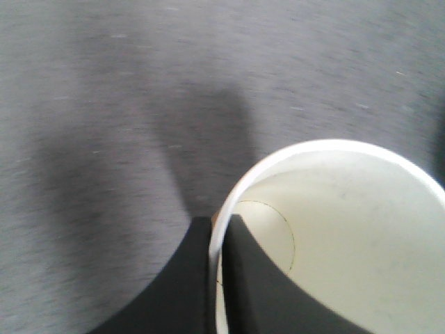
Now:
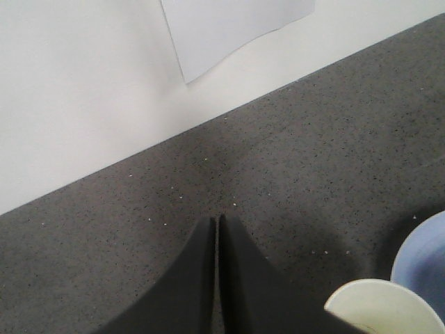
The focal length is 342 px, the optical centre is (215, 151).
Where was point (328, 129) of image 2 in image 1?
out of view
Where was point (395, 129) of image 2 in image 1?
out of view
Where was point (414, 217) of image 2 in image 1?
out of view
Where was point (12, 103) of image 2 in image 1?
out of view
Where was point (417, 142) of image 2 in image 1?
out of view
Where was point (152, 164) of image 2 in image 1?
out of view
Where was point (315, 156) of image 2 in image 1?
out of view
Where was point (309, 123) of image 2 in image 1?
out of view
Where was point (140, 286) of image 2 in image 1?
[95, 137]
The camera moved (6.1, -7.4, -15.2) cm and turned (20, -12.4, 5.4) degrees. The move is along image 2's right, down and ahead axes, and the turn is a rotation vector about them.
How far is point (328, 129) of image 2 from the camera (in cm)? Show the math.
Match in image 1: out of view, so can't triangulate
Depth ≈ 49.5 cm
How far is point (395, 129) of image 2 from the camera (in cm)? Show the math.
Match in image 1: out of view, so can't triangulate
Depth ≈ 47.6 cm
